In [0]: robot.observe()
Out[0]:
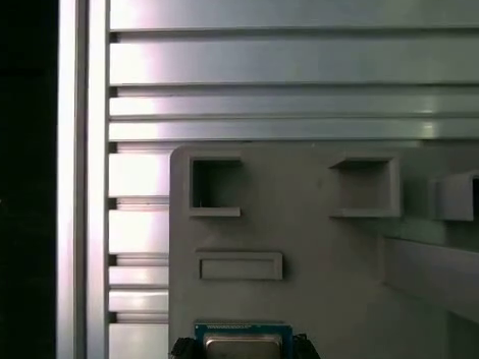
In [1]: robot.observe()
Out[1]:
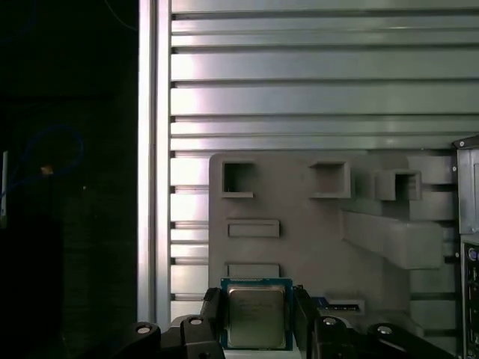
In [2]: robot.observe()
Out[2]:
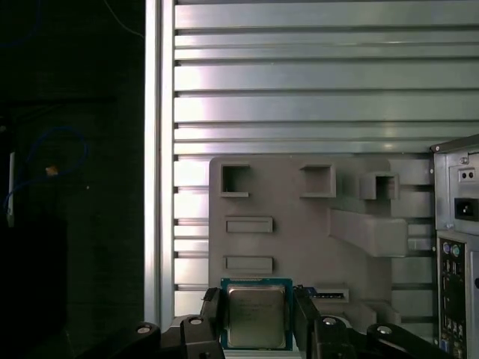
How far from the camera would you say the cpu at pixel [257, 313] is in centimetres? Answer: 14.7 cm.
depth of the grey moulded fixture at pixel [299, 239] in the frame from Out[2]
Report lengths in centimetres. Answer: 35.4 cm.
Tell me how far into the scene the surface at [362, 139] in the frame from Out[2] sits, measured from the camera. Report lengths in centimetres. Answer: 36.3 cm.
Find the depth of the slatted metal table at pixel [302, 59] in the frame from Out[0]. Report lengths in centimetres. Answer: 29.1 cm.
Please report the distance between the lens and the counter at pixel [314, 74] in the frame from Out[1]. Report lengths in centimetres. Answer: 33.3 cm.
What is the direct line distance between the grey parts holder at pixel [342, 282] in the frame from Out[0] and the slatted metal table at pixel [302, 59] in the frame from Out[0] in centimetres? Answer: 15.8 cm.
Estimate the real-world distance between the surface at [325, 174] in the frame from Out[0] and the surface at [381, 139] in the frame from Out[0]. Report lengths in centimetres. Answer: 4.9 cm.
